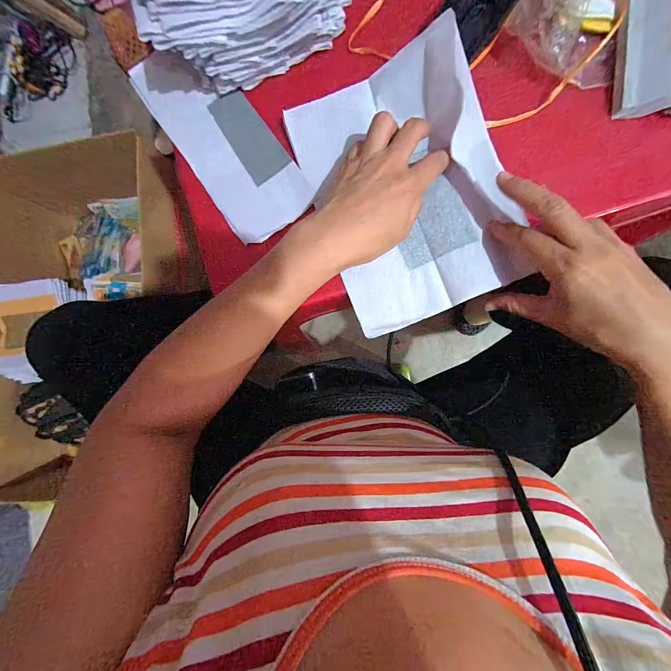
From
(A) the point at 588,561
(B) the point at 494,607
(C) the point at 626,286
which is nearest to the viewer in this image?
(B) the point at 494,607

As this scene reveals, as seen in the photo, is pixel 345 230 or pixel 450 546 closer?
pixel 450 546

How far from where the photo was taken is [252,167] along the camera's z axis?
31.9 cm

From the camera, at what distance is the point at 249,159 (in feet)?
1.05

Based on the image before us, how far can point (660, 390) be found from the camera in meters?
0.22

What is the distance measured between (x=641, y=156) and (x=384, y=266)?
11.26 inches

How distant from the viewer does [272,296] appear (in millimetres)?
244

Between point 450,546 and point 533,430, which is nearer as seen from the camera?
point 450,546

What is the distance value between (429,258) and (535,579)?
0.781 feet

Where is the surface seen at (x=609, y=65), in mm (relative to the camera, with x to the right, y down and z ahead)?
(251, -248, 285)

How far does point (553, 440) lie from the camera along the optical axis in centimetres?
35.7

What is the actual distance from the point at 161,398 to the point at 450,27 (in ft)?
1.21

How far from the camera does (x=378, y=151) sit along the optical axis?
26.0 cm

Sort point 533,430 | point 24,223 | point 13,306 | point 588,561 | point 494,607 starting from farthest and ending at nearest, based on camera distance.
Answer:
point 24,223 → point 13,306 → point 533,430 → point 588,561 → point 494,607

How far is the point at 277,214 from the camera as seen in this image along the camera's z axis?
31.0 centimetres

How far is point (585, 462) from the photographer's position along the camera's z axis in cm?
75.7

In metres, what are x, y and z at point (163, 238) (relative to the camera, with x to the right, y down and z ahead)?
(-0.342, -0.193, 0.620)

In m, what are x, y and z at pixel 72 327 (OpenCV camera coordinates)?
(-0.375, -0.012, 0.444)

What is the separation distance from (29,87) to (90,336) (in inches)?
37.63

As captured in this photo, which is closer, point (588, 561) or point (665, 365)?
point (588, 561)

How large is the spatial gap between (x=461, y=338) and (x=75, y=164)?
1.14 meters

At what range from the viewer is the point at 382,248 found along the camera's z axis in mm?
261

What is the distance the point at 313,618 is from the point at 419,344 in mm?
700
